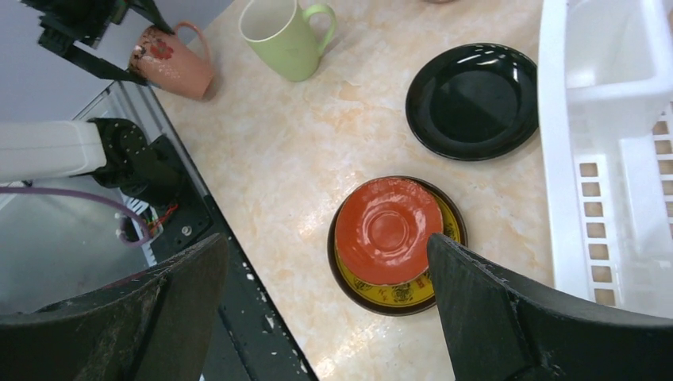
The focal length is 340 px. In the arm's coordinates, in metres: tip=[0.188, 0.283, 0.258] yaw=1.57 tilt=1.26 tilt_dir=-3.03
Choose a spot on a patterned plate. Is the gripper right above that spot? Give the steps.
Patterned plate: pixel (402, 299)
Going straight down, the gripper lands at: (404, 291)
Error right in the picture ≈ -0.003 m
Error up in the picture ≈ -0.008 m
Picture right, in the arm's axes = (cos(yaw), sin(yaw)) = (cos(1.57), sin(1.57)) = (0.001, 1.000)
Picture up, in the arm's axes = (-sin(yaw), cos(yaw)) = (-1.000, 0.001)
Move = error right × picture right + error up × picture up = -0.003 × (0.001, 1.000) + (-0.008) × (-1.000, 0.001) = (0.008, -0.003) m
Goal = tip + move = (0.188, 0.283) + (0.008, -0.003) = (0.196, 0.280) m
Length of the move = √(0.008² + (-0.003)²) = 0.009 m
Lined up (within 0.02 m)? 0.009 < 0.02, so yes
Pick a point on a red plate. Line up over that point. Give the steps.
Red plate: pixel (389, 218)
Going straight down, the gripper lands at: (404, 291)
Error right in the picture ≈ -0.010 m
Error up in the picture ≈ 0.077 m
Picture right, in the arm's axes = (cos(yaw), sin(yaw)) = (cos(1.57), sin(1.57)) = (0.001, 1.000)
Picture up, in the arm's axes = (-sin(yaw), cos(yaw)) = (-1.000, 0.001)
Move = error right × picture right + error up × picture up = -0.010 × (0.001, 1.000) + 0.077 × (-1.000, 0.001) = (-0.077, -0.010) m
Goal = tip + move = (0.188, 0.283) + (-0.077, -0.010) = (0.111, 0.273) m
Length of the move = √((-0.077)² + (-0.010)²) = 0.078 m
Lined up before moving (within 0.02 m)? 0.078 ≥ 0.02, so no
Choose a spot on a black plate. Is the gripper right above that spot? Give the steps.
Black plate: pixel (473, 89)
Going straight down, the gripper lands at: (404, 291)
Error right in the picture ≈ 0.098 m
Error up in the picture ≈ 0.225 m
Picture right, in the arm's axes = (cos(yaw), sin(yaw)) = (cos(1.57), sin(1.57)) = (0.001, 1.000)
Picture up, in the arm's axes = (-sin(yaw), cos(yaw)) = (-1.000, 0.001)
Move = error right × picture right + error up × picture up = 0.098 × (0.001, 1.000) + 0.225 × (-1.000, 0.001) = (-0.225, 0.098) m
Goal = tip + move = (0.188, 0.283) + (-0.225, 0.098) = (-0.037, 0.381) m
Length of the move = √((-0.225)² + 0.098²) = 0.245 m
Lined up (within 0.02 m)? 0.245 ≥ 0.02, so no
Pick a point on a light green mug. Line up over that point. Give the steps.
Light green mug: pixel (300, 53)
Going straight down, the gripper lands at: (404, 291)
Error right in the picture ≈ -0.107 m
Error up in the picture ≈ 0.298 m
Picture right, in the arm's axes = (cos(yaw), sin(yaw)) = (cos(1.57), sin(1.57)) = (0.001, 1.000)
Picture up, in the arm's axes = (-sin(yaw), cos(yaw)) = (-1.000, 0.001)
Move = error right × picture right + error up × picture up = -0.107 × (0.001, 1.000) + 0.298 × (-1.000, 0.001) = (-0.298, -0.107) m
Goal = tip + move = (0.188, 0.283) + (-0.298, -0.107) = (-0.110, 0.176) m
Length of the move = √((-0.298)² + (-0.107)²) = 0.317 m
Lined up before moving (within 0.02 m)? 0.317 ≥ 0.02, so no
